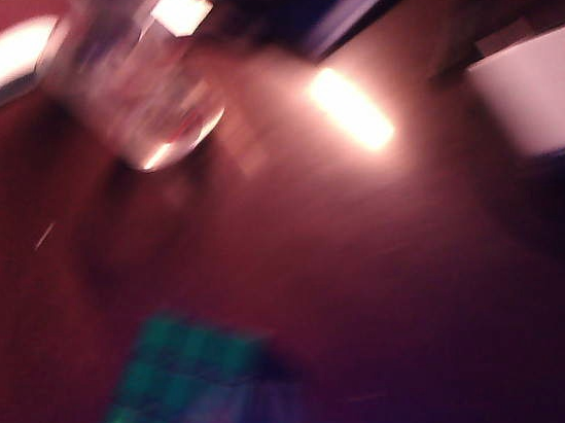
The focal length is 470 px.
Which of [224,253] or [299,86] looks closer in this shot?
[224,253]

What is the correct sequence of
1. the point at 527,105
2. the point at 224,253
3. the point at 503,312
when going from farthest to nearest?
the point at 224,253, the point at 527,105, the point at 503,312

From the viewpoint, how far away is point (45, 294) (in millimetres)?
315

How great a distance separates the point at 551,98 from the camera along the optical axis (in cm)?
24.0

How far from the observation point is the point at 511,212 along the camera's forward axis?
0.24m

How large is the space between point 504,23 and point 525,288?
0.614 ft

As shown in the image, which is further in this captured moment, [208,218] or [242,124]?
[242,124]

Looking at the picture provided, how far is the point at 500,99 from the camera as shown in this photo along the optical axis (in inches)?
10.54

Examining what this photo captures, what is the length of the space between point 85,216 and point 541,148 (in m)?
0.29

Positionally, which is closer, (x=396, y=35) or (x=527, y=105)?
(x=527, y=105)

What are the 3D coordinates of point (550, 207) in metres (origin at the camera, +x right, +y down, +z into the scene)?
(0.140, -0.002, 0.240)

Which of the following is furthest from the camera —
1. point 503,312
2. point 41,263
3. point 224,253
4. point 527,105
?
point 41,263

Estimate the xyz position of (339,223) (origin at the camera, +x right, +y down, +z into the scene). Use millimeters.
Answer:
(33, 7, 274)

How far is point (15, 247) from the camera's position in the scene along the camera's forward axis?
1.131 feet

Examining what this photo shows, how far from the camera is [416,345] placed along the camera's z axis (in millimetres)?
228

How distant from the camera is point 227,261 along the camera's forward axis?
28.5 centimetres

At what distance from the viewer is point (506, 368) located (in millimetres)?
211

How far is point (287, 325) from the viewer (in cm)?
25.3

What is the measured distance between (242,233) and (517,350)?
0.532ft

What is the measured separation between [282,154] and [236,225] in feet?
0.19

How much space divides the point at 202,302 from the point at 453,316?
0.14 metres

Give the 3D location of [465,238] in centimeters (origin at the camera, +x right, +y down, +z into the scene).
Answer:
(9.7, 1.4, 24.6)

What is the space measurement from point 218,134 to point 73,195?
11.7 cm
